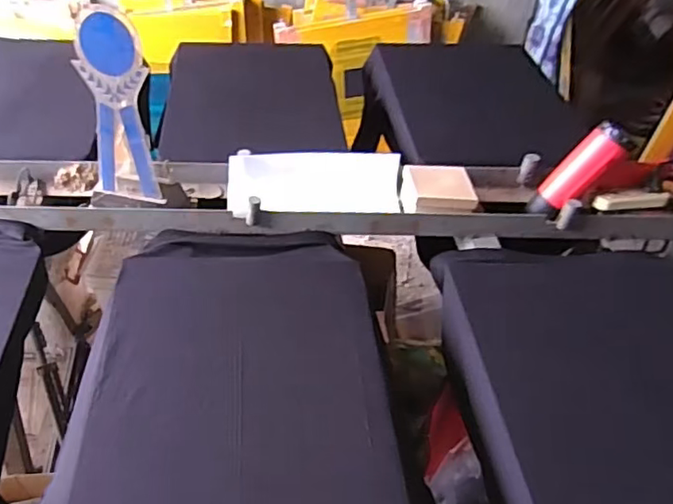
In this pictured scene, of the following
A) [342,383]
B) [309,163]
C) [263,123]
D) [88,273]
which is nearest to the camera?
[342,383]

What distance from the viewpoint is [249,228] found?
1.055 metres

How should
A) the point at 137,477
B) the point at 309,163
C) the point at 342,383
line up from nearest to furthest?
the point at 137,477 < the point at 342,383 < the point at 309,163

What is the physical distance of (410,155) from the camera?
1.453 m

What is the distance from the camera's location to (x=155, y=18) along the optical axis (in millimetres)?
2101

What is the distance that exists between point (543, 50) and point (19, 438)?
2.550m

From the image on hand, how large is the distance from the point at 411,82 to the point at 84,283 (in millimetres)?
1235

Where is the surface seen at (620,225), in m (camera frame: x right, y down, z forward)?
(0.516, -0.035, 1.204)

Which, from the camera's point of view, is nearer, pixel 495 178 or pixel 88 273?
pixel 495 178

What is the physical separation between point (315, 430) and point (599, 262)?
2.309 ft

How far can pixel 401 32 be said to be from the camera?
2393 mm

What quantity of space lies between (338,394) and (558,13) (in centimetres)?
235.2

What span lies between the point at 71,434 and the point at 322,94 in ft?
3.770

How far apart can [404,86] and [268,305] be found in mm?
1216

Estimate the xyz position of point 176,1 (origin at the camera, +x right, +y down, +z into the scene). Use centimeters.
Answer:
(-63.4, -95.1, 226.3)

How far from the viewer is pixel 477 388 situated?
0.868 m

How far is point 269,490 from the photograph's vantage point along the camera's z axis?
663 mm

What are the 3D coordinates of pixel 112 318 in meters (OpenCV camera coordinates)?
(-0.340, 0.100, 0.803)

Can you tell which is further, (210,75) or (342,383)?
(210,75)

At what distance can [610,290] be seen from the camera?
1.166 m

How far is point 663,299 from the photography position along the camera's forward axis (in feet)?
3.873

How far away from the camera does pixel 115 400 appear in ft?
2.316

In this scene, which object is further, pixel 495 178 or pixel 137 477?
pixel 495 178
